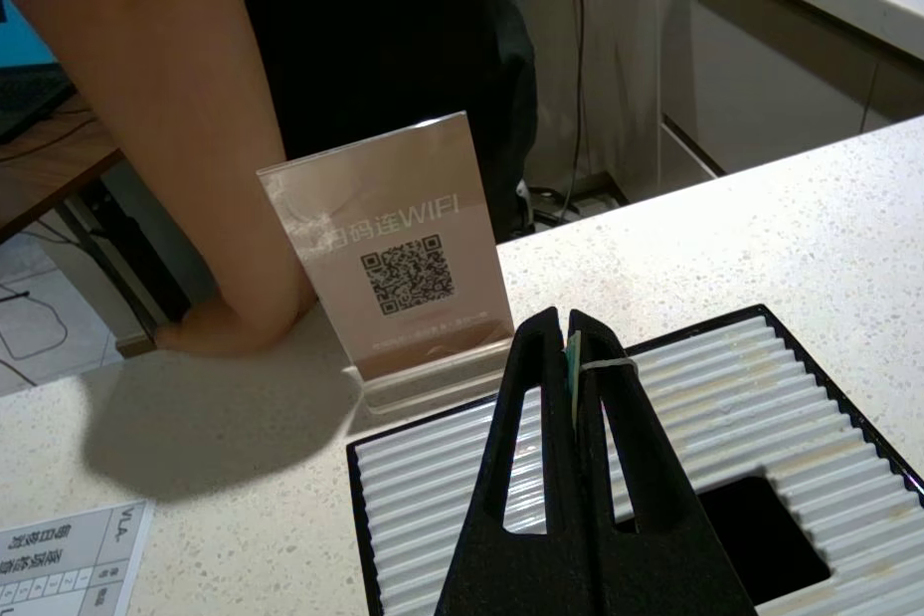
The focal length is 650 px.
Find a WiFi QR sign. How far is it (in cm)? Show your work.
Pixel: (388, 240)
Edge pixels: (319, 298), (495, 246)
Size in pixels = sqrt((495 - 319)^2 + (298 - 246)^2) = 184 px
Physical size ≈ 10.1 cm
Distance from the camera = focal length * physical size / size in pixels = 650 * 10.1 / 184 = 35.7 cm
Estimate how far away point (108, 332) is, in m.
1.870
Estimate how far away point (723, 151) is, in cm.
112.3
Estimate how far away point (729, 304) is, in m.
0.401
